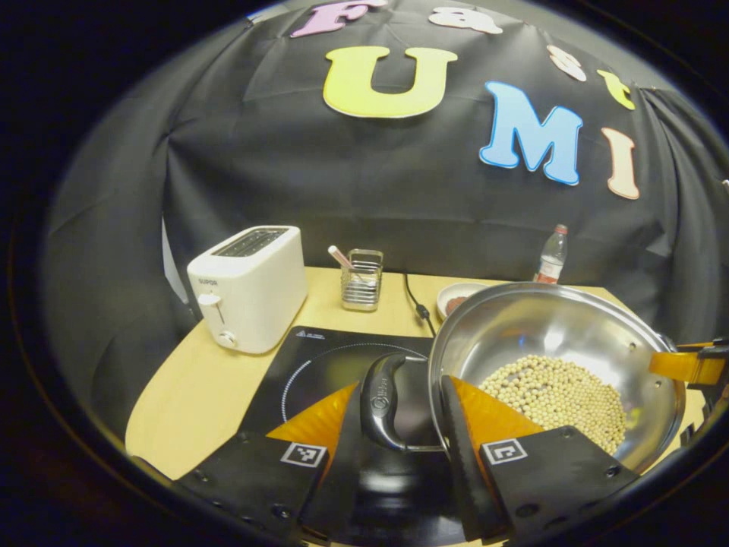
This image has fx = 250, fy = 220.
Input: Which is nearest the camera out of the white toaster seen at [248, 285] and pixel [381, 107]?
Output: the white toaster seen at [248, 285]
Input: Which is nearest the camera out of the black induction cooktop seen at [313, 365] and the steel pot seen at [552, 327]?
Output: the steel pot
Input: Which is nearest the camera out of pixel [538, 158] and pixel [521, 270]?
Output: pixel [538, 158]
Input: Compute the depth of pixel [587, 181] in camera coordinates.
Output: 46.7 cm
Input: The white toaster seen at [248, 285] is how far from pixel [587, 181]?
Output: 93.9 cm
Input: Find the depth of pixel [455, 96].
Output: 44.8 cm
Input: How far is pixel [375, 314] from me, looking through this camera?
Output: 51.6 cm
Input: Let me know the depth of pixel [389, 181].
Output: 57.4 cm
